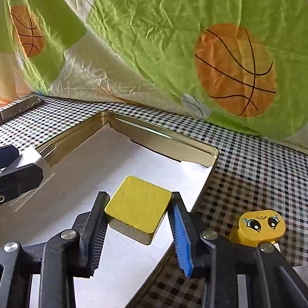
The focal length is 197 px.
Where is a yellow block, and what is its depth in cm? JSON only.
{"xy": [137, 207], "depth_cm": 10.1}
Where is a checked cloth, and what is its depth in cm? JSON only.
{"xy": [295, 182], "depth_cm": 24.5}
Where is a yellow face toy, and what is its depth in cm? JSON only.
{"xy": [259, 227], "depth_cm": 16.1}
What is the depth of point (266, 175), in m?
0.265
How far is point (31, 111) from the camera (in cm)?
44.5
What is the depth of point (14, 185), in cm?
10.7
